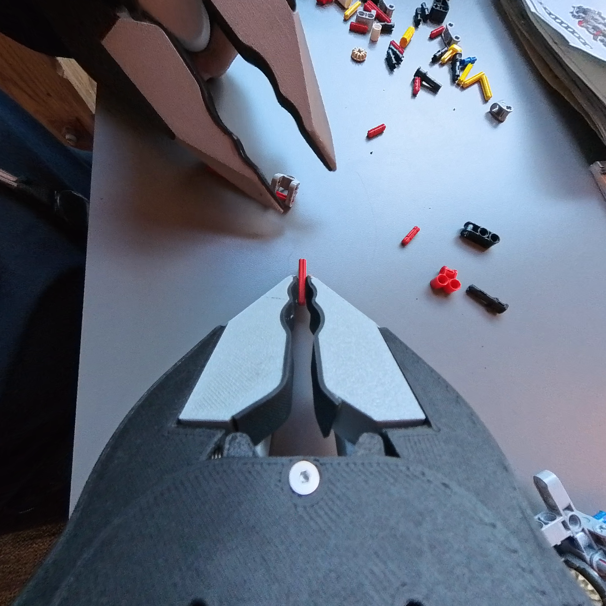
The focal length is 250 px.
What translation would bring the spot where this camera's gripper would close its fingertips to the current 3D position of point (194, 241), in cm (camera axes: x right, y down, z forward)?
(-6.8, -2.5, 0.8)

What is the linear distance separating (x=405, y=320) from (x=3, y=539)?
112.2cm

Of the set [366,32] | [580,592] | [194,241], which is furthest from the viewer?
[366,32]

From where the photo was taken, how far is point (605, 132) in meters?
0.19

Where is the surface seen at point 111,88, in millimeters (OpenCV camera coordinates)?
(-87, -97, 115)

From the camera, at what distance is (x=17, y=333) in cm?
14.4

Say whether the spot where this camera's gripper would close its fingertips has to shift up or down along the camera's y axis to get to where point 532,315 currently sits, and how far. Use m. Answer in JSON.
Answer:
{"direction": "down", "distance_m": 0.022}

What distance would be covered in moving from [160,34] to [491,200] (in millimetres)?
216

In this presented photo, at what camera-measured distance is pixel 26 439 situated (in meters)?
0.16

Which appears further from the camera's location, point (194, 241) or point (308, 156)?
point (308, 156)

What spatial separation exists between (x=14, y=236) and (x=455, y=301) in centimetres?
26.8

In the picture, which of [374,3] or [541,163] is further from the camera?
[374,3]

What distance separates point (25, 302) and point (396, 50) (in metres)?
0.33

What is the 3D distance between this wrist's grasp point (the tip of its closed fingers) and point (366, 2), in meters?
0.27

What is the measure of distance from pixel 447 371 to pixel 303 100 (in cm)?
16.4

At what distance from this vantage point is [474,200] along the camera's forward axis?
18.4 cm

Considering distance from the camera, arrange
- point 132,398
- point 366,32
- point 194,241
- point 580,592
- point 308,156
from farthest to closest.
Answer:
point 366,32, point 308,156, point 194,241, point 132,398, point 580,592

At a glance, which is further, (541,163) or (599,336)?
(541,163)

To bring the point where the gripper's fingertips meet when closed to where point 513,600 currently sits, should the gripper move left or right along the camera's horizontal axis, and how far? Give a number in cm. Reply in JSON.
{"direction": "right", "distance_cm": 3.1}

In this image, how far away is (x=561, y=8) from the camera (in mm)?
228

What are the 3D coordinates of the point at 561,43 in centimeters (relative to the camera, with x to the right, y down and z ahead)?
(20.9, -21.0, 20.5)

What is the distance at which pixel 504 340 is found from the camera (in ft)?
0.52

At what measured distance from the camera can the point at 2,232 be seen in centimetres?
14.4

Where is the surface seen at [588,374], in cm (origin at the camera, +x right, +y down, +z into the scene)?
(17.4, 4.4, 15.5)

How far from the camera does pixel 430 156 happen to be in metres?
0.19

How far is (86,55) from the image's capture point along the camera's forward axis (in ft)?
0.36

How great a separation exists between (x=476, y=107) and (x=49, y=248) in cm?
33.2
